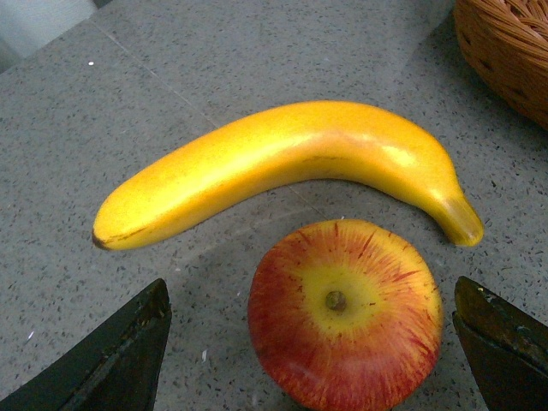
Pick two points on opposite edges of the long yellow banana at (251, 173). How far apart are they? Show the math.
Physical span ≈ 15.4 cm
Edges: (135, 175), (455, 172)
Span in the image = √((455 - 135)² + (175 - 172)²) = 320 px
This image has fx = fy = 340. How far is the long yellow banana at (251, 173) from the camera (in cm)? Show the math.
Depth = focal length × physical span / span in the image = 340 × 15.4 / 320 = 16.4 cm
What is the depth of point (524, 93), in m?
0.18
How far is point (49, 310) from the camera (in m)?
0.18
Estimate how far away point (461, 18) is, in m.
0.20
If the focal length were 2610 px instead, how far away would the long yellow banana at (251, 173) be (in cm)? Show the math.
Depth = focal length × physical span / span in the image = 2610 × 15.4 / 320 = 125.6 cm
